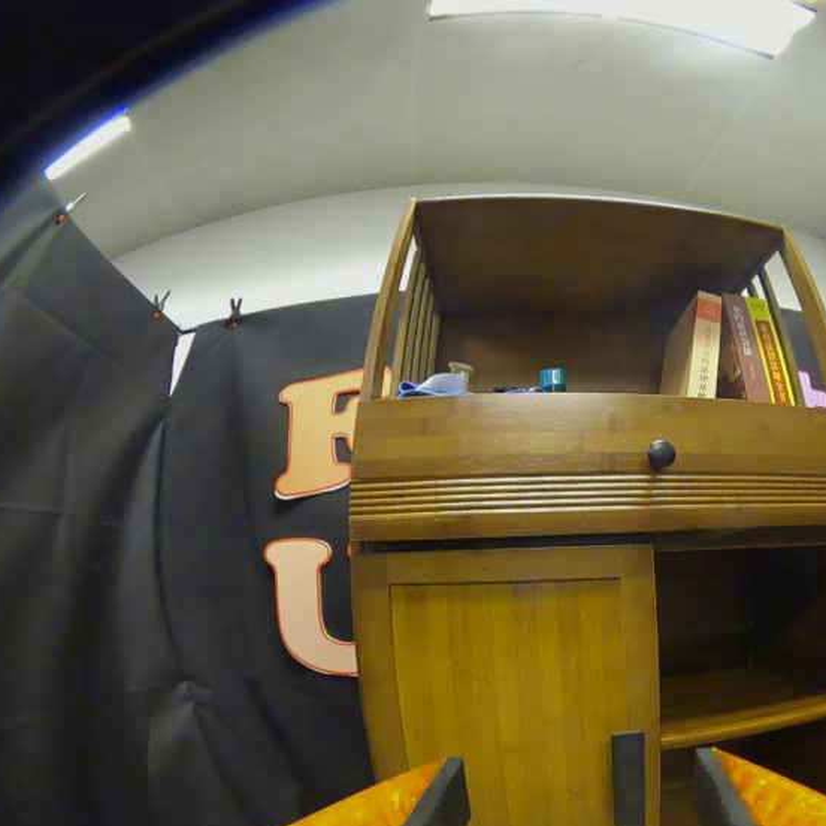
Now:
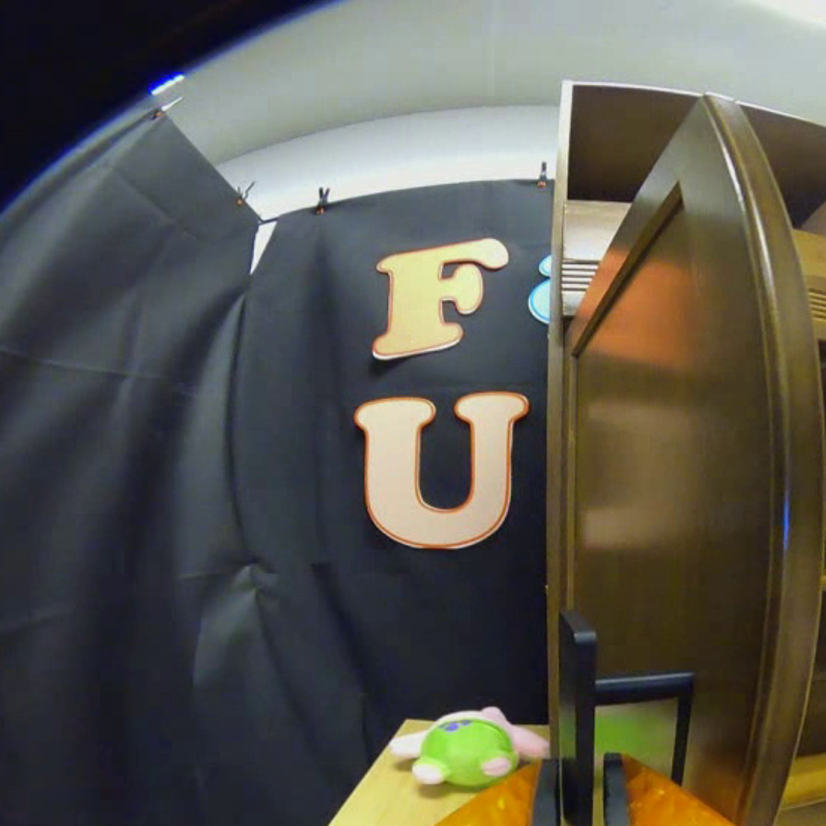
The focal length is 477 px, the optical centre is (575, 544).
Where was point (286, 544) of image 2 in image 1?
[215, 662]
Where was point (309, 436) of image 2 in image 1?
[229, 564]
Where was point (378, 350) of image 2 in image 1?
[280, 489]
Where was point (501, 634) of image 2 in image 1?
hidden
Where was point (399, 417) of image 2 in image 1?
[301, 557]
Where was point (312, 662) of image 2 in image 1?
[248, 763]
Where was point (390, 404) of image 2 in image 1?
[293, 543]
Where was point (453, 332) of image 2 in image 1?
[344, 472]
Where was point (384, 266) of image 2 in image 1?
[285, 396]
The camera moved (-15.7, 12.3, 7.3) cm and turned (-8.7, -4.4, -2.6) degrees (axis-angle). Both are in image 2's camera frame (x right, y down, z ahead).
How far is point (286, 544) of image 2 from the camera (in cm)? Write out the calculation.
In image 1: (215, 662)
Lens distortion: too large to triangulate
Depth by eye ≈ 77.6 cm
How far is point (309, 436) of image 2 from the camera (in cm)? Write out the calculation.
In image 1: (229, 564)
Lens distortion: too large to triangulate
Depth by eye ≈ 80.3 cm
